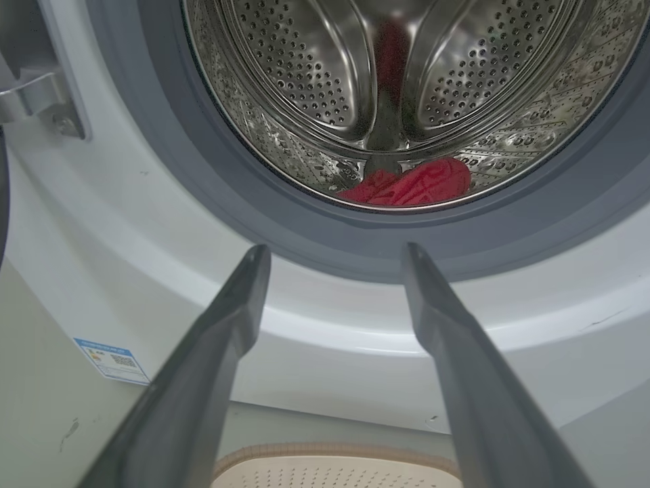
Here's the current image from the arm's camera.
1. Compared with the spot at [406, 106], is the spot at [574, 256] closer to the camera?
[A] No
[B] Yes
[B]
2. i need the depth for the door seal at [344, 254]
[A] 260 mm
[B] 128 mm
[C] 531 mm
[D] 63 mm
[A]
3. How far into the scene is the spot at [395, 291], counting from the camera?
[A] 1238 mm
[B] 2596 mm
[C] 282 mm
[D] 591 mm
[C]
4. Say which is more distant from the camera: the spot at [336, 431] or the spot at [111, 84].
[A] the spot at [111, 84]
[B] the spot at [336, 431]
[B]
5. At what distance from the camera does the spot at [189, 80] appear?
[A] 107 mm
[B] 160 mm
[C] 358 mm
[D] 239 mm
[D]
